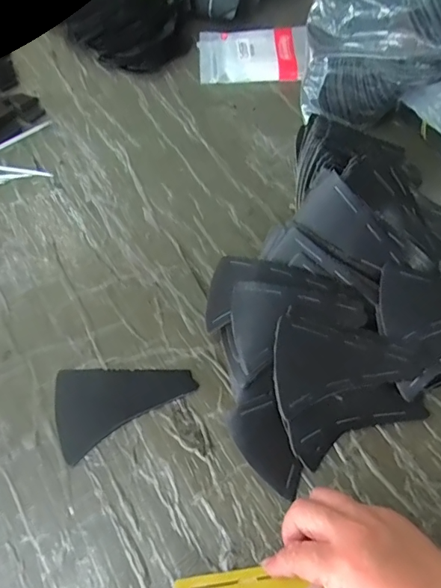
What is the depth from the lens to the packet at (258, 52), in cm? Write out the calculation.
Edges: (199, 59), (306, 53)
Physical size across the view ≈ 16.3 cm
Size in pixels = √((306 - 199)² + (59 - 53)²) = 107 px
Focal length ≈ 460 px
Depth = focal length · physical size / size in pixels = 460 · 16.3 / 107 = 70.1 cm
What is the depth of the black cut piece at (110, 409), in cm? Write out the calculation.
Edges: (61, 451), (190, 371)
Physical size across the view ≈ 13.8 cm
Size in pixels = √((190 - 61)² + (451 - 371)²) = 152 px
Depth = focal length · physical size / size in pixels = 460 · 13.8 / 152 = 41.8 cm
